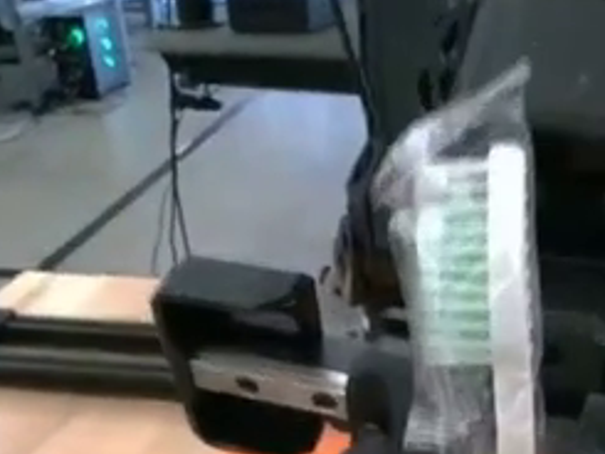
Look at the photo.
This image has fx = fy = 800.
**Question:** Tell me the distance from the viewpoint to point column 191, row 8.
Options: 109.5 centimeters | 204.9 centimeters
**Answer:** 109.5 centimeters

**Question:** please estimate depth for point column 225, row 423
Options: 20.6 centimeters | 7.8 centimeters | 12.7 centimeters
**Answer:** 20.6 centimeters

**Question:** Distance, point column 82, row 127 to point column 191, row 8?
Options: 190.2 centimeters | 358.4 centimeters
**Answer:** 358.4 centimeters

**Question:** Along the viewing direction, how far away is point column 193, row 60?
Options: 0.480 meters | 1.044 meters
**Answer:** 1.044 meters

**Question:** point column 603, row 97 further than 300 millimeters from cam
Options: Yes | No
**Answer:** No

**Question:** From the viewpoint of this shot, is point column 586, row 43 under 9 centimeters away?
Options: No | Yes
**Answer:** No

